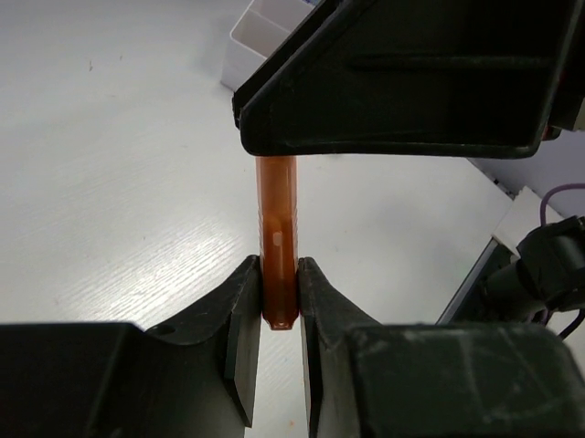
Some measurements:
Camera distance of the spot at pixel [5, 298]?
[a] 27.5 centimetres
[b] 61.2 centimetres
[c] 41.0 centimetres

a

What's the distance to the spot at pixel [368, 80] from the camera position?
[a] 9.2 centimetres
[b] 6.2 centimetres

a

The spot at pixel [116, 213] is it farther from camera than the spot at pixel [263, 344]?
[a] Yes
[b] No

a

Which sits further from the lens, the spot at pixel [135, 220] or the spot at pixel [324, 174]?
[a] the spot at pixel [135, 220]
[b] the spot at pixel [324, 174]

b

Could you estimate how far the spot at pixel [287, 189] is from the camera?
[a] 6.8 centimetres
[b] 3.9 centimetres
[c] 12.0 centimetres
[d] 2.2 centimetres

c

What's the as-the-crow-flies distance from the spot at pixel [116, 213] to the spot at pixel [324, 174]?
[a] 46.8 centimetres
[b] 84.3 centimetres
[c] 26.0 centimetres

c

